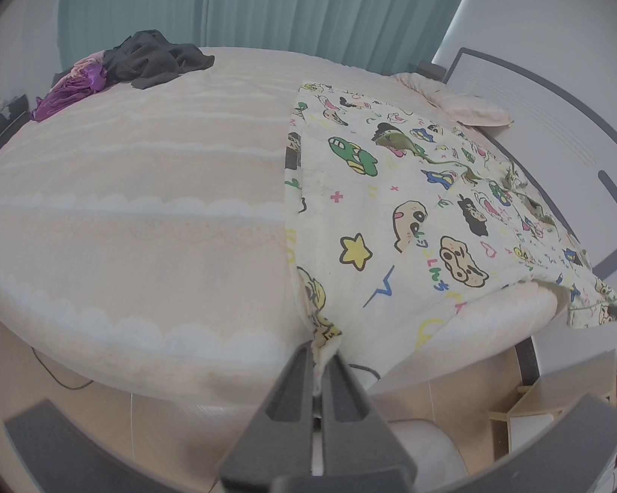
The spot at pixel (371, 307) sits 9 cm from the camera.
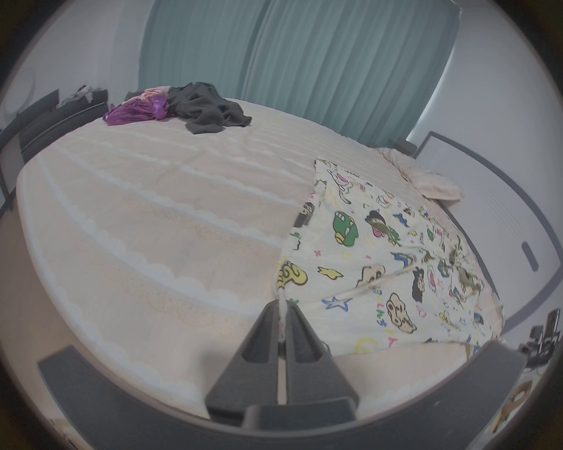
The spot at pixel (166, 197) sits 16 cm from the camera.
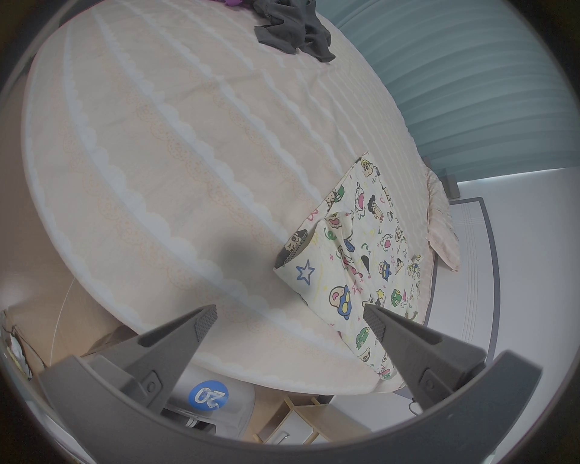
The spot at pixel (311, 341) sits 18 cm from the camera.
